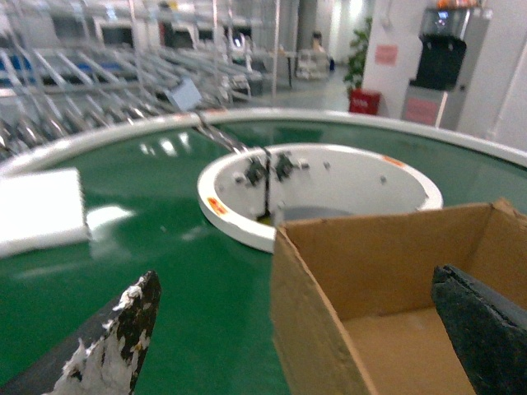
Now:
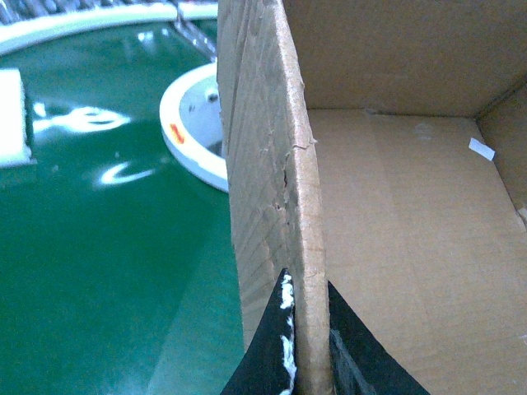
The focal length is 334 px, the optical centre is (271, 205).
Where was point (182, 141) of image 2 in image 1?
[223, 212]
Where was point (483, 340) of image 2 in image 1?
out of view
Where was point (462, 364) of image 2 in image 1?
out of view
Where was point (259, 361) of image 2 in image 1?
on the gripper
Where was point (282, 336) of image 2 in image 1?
on the gripper
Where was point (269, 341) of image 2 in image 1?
on the gripper
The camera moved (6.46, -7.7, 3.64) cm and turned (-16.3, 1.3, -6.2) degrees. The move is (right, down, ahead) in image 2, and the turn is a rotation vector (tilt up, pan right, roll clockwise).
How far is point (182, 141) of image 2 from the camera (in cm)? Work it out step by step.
In image 1: (223, 212)
Lens distortion: small
Without the rotation = (223, 212) rotated by (16.3, -1.3, 6.2) degrees = (218, 109)
Shift in x = 218 - 182 = 36 px
Pixels from centre = 218 - 271 = -53 px
Depth = (focal length · move right - pixels from centre · move ahead) / shift = (334 · 6.46 - (-53) · 3.64) / 36 = (2157.64 - (-192.92)) / 36 = 2350.56 / 36 = 65.3 cm
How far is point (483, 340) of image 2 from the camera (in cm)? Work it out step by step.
In image 1: out of view, so can't triangulate
Depth by eye ≈ 27.3 cm
